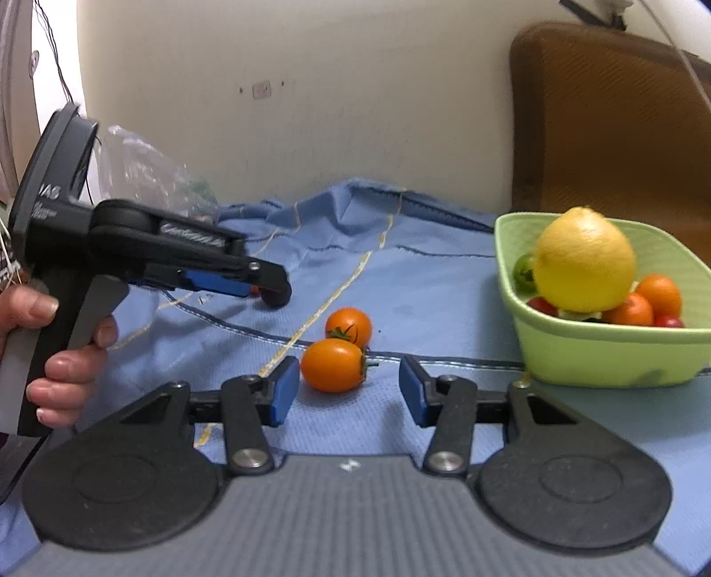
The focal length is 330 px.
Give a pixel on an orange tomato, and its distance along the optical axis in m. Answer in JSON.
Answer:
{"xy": [333, 365], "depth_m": 0.174}

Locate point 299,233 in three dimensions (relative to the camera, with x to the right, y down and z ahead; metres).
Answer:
(-0.063, -0.068, 0.433)

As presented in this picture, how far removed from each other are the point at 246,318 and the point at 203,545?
0.800 feet

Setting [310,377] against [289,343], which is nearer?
[310,377]

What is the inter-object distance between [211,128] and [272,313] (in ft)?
1.335

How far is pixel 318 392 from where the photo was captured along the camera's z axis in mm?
187

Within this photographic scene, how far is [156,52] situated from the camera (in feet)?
1.444

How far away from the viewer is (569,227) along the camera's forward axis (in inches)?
6.04

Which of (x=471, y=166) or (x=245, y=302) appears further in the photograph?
(x=471, y=166)

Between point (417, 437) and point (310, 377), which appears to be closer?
point (417, 437)

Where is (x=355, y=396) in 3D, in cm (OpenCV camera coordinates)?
(0.5, 6.3, 18.0)

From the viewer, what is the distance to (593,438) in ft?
0.170

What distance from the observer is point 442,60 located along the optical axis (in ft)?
1.075

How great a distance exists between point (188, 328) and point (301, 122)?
0.334m

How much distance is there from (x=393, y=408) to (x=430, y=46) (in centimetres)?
40.1

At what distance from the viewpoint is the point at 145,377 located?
0.697 feet

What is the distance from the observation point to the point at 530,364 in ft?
0.528

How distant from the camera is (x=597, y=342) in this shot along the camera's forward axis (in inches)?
4.64
